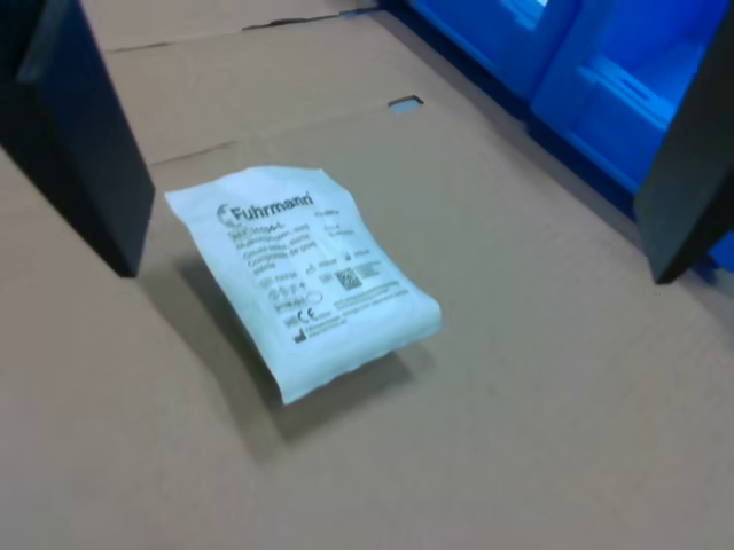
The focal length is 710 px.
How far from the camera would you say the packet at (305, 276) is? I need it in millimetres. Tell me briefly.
The z-distance from the camera to the packet at (305, 276) is 245 millimetres.

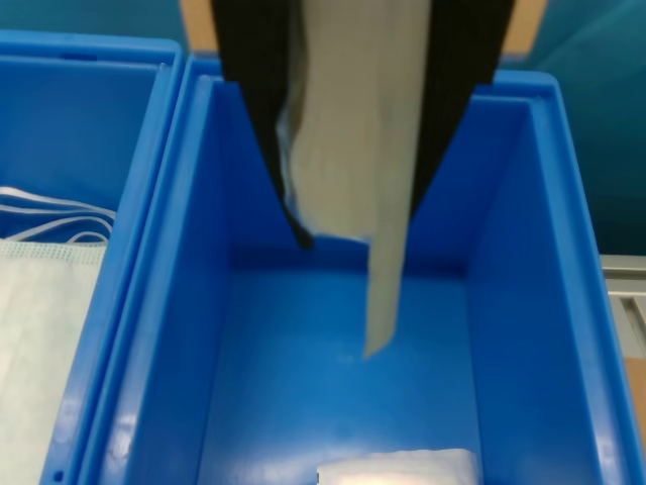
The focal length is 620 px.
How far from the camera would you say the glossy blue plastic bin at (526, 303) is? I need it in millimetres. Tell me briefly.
The z-distance from the camera to the glossy blue plastic bin at (526, 303) is 255 millimetres.

